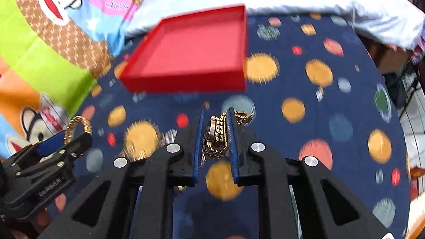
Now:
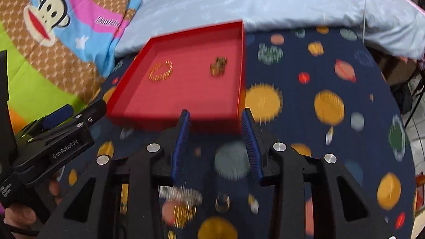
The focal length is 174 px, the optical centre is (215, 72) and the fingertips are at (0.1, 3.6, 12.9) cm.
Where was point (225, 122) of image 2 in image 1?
[230, 76]
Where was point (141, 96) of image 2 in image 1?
[154, 64]
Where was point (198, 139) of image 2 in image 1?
[207, 95]
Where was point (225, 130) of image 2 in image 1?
[231, 85]
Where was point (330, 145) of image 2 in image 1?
[321, 101]
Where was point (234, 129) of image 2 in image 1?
[239, 84]
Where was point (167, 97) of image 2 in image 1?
[177, 65]
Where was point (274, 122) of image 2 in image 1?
[272, 82]
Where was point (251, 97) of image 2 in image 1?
[252, 63]
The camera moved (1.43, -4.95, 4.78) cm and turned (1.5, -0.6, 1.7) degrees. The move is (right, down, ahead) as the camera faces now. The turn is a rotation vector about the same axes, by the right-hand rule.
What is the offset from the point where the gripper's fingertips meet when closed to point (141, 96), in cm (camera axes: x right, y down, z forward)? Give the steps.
In image 1: (154, 64)
Lens distortion: small
Corrected for the turn = (154, 64) rotated by (-1.5, 0.6, -1.7) degrees = (156, 70)
Disparity in y = 70 - 96 = -26 px
Pixels from centre = 70 - 72 = -2 px
Depth = (focal length * move down - pixels from centre * move ahead) / disparity = (174 * (-4.95) - (-2) * 4.78) / (-26) = (-861.3 - (-9.56)) / (-26) = -851.74 / (-26) = 32.8 cm
Right of the camera ≈ -14.9 cm
Down from the camera ≈ 4.9 cm
From the fingertips = (right, down, depth) - fingertips = (-14.9, 4.9, 32.8) - (0.1, 3.6, 12.9) = (-15.0, 1.3, 19.9) cm
Between the fingers? no
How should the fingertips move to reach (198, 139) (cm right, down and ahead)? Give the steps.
In image 1: (207, 95)
Lens distortion: too large to triangulate
Estimated depth ≈ 23.2 cm
Right of the camera ≈ -2.4 cm
Down from the camera ≈ 9.5 cm
From the fingertips = (right, down, depth) - fingertips = (-2.4, 9.5, 23.2) - (0.1, 3.6, 12.9) = (-2.5, 5.9, 10.3) cm
Between the fingers? no
